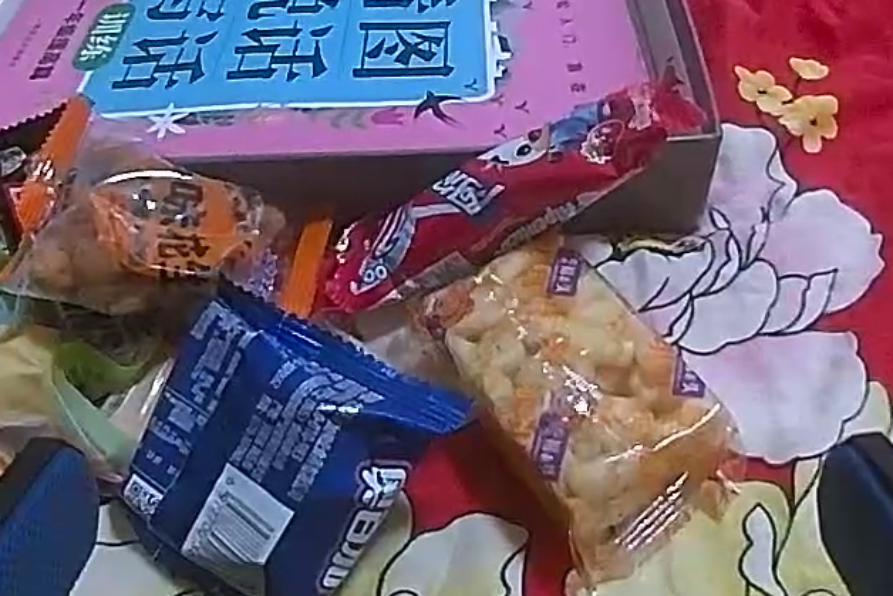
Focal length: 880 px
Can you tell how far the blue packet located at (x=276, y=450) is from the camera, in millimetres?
The depth is 179 mm.
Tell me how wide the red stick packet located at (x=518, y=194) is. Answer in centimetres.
Just about 2.6 cm.
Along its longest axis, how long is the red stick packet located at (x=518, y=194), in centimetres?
It measures roughly 11.5 cm.
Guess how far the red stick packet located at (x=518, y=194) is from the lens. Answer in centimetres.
Looks like 22.8 cm.
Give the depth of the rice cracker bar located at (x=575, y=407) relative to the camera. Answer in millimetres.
It's 196 mm away.
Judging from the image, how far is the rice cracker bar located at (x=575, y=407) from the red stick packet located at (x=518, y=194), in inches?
2.4 in
